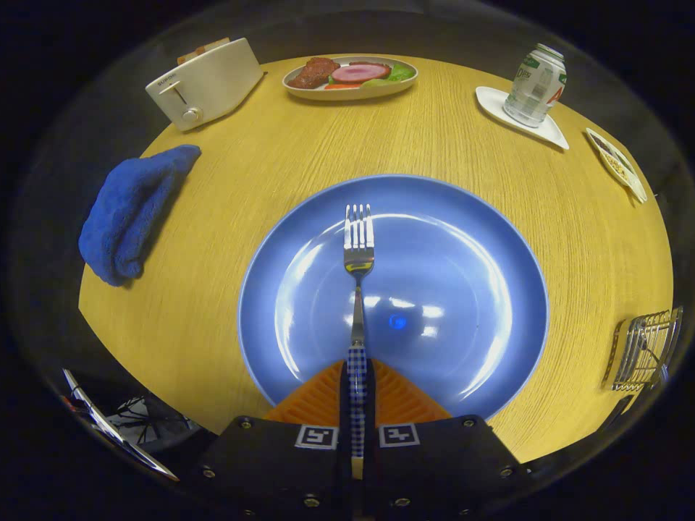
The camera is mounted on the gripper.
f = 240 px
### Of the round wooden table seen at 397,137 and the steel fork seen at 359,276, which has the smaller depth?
The steel fork.

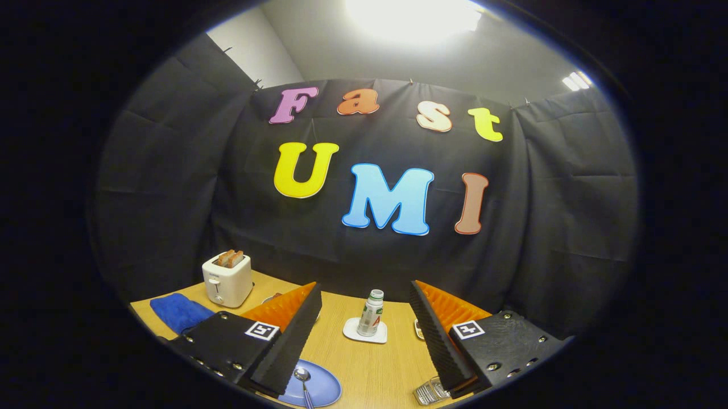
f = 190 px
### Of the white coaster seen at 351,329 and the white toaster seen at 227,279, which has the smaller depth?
The white toaster.

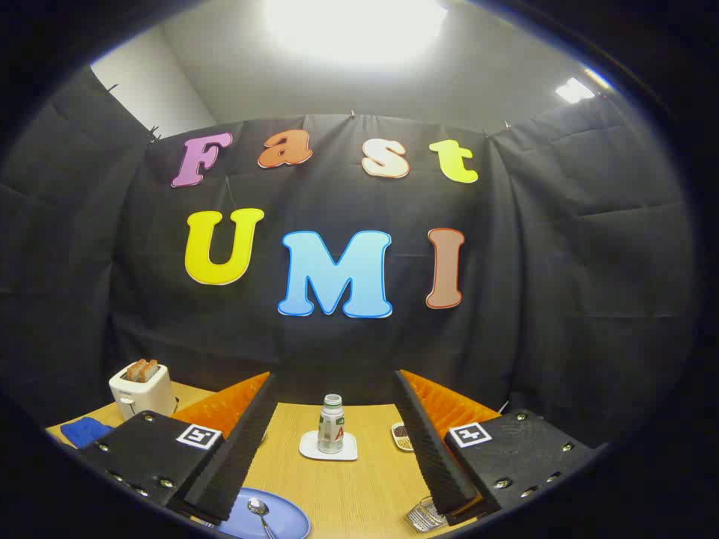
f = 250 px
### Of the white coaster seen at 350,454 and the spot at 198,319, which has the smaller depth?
The white coaster seen at 350,454.

